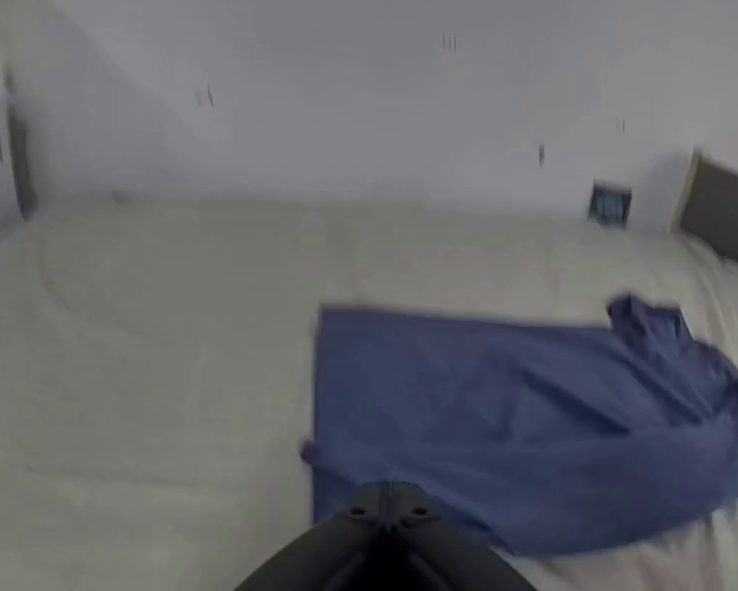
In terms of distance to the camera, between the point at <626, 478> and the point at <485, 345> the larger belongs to the point at <485, 345>.
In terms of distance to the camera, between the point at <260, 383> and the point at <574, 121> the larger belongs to the point at <574, 121>.
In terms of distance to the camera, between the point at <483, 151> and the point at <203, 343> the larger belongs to the point at <483, 151>.
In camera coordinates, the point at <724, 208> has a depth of 938 mm.
